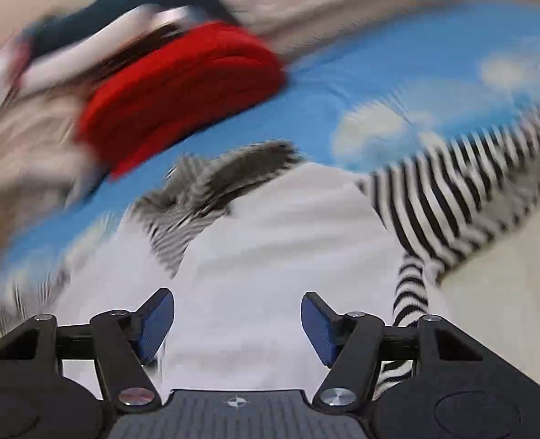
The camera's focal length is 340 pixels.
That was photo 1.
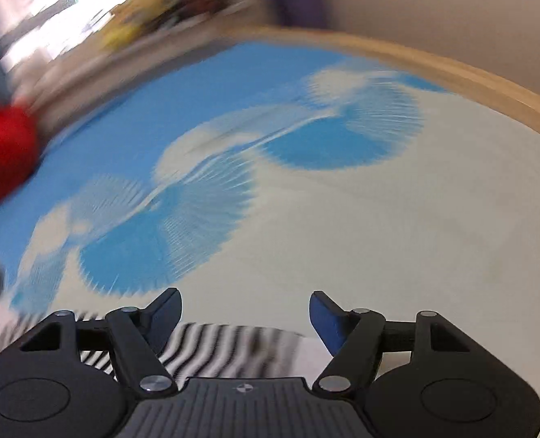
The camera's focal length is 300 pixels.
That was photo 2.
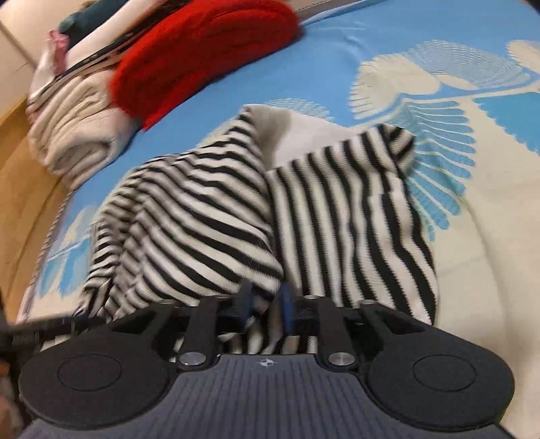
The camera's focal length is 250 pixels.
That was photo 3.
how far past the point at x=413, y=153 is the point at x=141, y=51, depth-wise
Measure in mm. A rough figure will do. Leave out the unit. 305
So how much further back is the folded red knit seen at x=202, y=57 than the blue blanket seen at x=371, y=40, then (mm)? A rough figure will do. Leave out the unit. 192
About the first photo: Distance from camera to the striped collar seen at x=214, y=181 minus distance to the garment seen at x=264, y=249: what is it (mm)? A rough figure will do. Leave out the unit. 119
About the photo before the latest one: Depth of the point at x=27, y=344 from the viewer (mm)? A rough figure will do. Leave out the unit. 59
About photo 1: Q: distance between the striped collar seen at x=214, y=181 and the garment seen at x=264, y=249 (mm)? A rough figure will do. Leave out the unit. 165
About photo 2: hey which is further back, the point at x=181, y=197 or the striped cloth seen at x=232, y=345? point at x=181, y=197
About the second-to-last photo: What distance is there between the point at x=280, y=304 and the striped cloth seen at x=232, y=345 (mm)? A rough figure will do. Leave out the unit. 52
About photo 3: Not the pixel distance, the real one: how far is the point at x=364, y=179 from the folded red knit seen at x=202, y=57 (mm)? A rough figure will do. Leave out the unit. 616
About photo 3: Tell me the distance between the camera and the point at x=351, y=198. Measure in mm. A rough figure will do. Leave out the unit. 174
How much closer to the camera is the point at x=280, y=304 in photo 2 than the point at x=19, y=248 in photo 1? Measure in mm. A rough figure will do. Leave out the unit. 642
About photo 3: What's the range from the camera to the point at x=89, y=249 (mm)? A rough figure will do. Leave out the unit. 468
